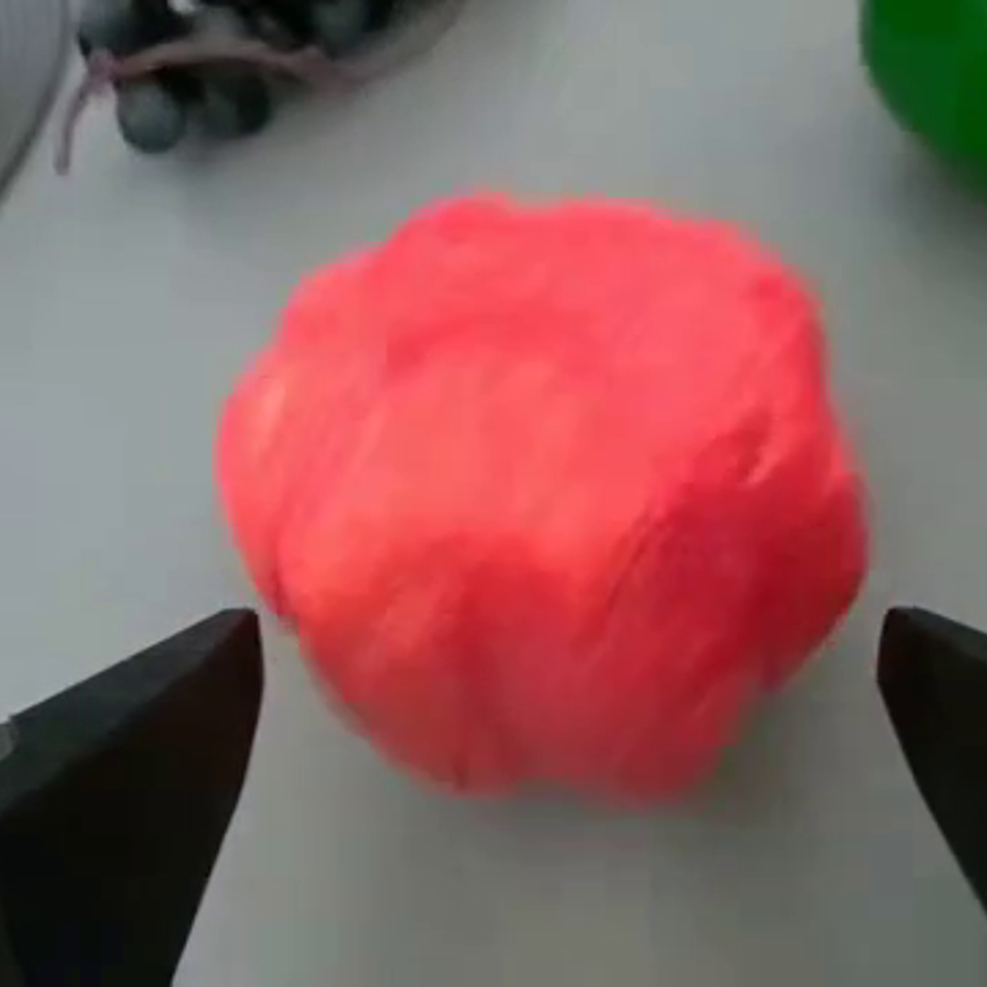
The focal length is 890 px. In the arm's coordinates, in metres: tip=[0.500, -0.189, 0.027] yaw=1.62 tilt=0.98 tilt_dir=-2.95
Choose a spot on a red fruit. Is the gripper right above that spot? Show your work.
Red fruit: at (544, 494)
Going straight down, the gripper lands at: (563, 656)
Gap right in the image ≈ 0.004 m
Gap up in the image ≈ -0.002 m
Image right, in the arm's axes = (cos(yaw), sin(yaw)) = (cos(1.62), sin(1.62)) = (-0.049, 0.999)
Image up, in the arm's axes = (-sin(yaw), cos(yaw)) = (-0.999, -0.049)
Move = gap right · image right + gap up · image up = 0.004 · (-0.049, 0.999) + (-0.002) · (-0.999, -0.049) = (0.002, 0.004) m
Goal = tip + move = (0.500, -0.189) + (0.002, 0.004) = (0.502, -0.185) m
Length of the move = √(0.002² + 0.004²) = 0.004 m
Lined up (within 0.02 m)? 0.004 < 0.02, so yes
